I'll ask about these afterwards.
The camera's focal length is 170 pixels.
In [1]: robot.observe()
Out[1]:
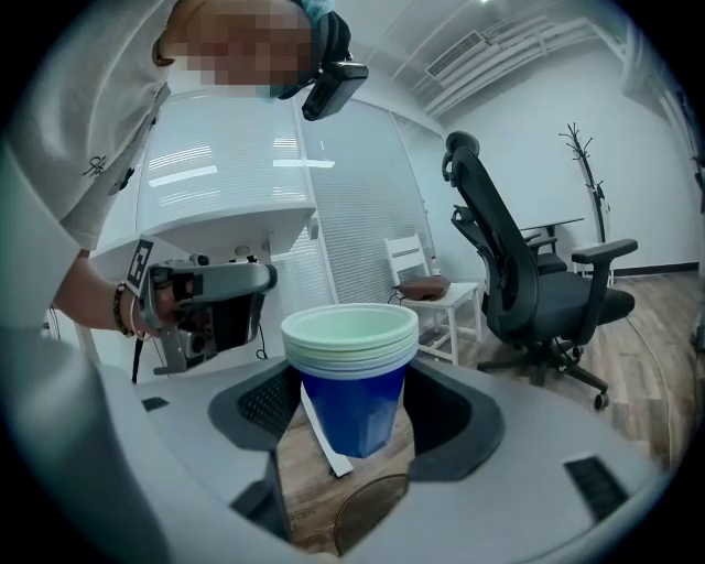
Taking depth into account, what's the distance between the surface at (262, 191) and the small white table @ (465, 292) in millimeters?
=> Around 1338 mm
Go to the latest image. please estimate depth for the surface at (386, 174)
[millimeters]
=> Around 1315 mm
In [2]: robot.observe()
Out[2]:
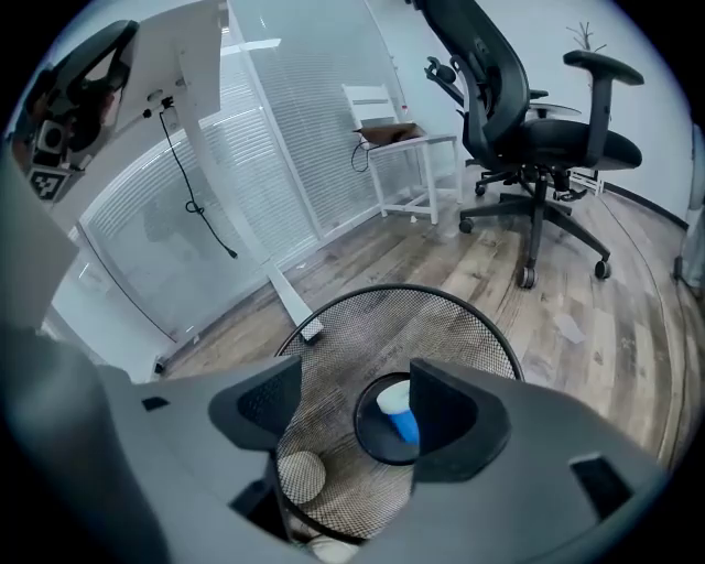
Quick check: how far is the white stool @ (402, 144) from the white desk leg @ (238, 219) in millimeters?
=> Around 759 mm
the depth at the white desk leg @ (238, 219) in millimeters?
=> Around 450 mm
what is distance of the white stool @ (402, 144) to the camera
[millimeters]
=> Around 648 mm
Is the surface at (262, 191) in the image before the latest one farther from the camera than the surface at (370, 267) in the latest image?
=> Yes
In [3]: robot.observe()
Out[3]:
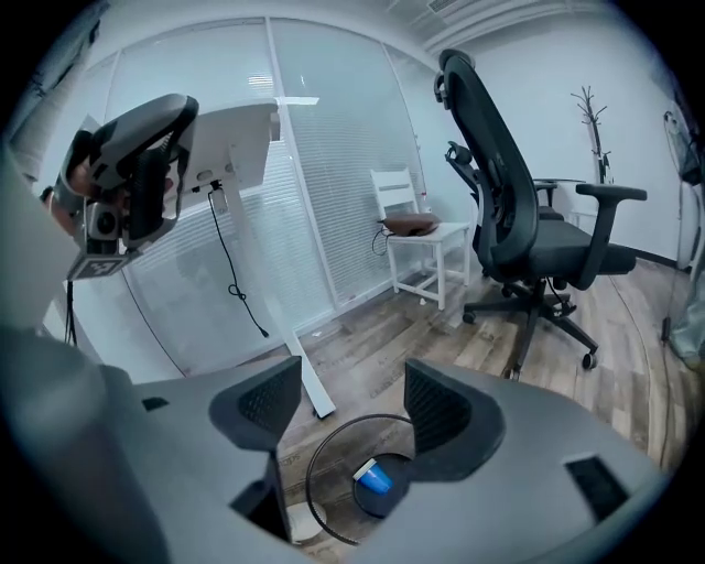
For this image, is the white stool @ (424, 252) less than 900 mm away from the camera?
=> No
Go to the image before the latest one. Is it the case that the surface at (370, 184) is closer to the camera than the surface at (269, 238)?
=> No
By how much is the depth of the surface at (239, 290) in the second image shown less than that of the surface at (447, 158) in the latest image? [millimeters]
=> 167 mm
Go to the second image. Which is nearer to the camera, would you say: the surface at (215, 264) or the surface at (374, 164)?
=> The surface at (215, 264)
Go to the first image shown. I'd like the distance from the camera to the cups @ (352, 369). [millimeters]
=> Around 60 mm
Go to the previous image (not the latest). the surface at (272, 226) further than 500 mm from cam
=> Yes
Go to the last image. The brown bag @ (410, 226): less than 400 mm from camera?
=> No
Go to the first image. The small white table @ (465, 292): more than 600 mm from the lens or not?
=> Yes
